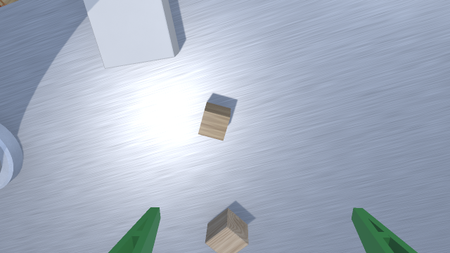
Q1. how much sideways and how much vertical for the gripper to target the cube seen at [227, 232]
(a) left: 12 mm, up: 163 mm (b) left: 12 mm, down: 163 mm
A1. (b) left: 12 mm, down: 163 mm

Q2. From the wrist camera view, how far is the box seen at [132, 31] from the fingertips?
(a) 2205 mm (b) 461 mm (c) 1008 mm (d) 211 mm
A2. (d) 211 mm

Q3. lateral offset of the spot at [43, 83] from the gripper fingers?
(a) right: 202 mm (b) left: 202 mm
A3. (b) left: 202 mm

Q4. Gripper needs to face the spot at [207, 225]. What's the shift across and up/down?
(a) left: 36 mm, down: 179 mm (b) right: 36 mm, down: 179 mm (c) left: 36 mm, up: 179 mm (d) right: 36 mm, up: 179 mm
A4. (a) left: 36 mm, down: 179 mm

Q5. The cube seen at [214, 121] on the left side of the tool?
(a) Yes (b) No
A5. (a) Yes

